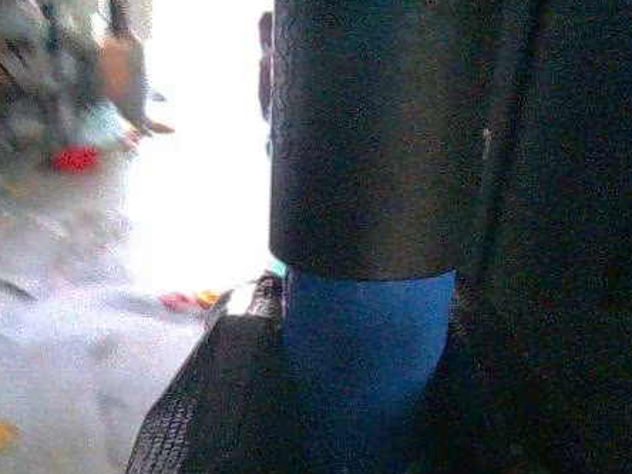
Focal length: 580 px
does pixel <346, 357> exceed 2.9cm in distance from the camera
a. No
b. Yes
b. Yes
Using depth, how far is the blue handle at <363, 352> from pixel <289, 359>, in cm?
1.0cm
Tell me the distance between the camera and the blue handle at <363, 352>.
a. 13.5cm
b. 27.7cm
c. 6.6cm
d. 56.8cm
c. 6.6cm
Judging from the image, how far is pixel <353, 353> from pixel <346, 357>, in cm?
0.1cm
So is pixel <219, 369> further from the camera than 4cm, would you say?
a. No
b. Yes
b. Yes
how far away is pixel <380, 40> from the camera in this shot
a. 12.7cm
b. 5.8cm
b. 5.8cm
